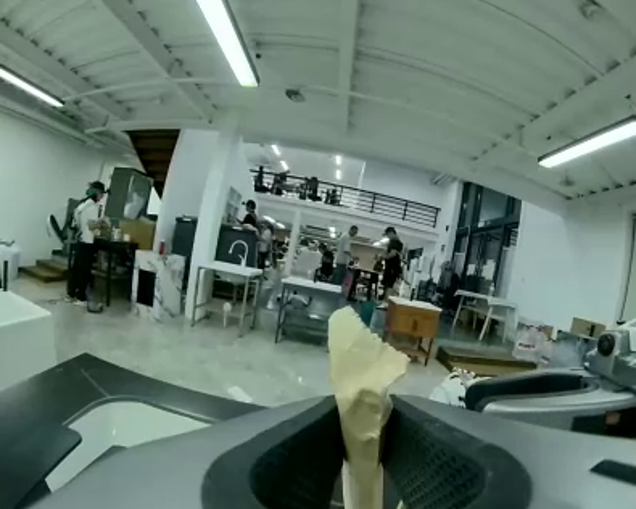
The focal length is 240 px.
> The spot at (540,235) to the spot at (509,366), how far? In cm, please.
287
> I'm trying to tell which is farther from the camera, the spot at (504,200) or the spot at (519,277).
spot at (504,200)
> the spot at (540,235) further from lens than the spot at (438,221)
Nope
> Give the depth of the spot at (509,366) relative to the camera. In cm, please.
263
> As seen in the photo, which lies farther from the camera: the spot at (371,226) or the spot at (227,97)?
spot at (371,226)
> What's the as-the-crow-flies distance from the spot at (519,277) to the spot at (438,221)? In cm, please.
216
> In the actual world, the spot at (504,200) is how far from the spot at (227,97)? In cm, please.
582
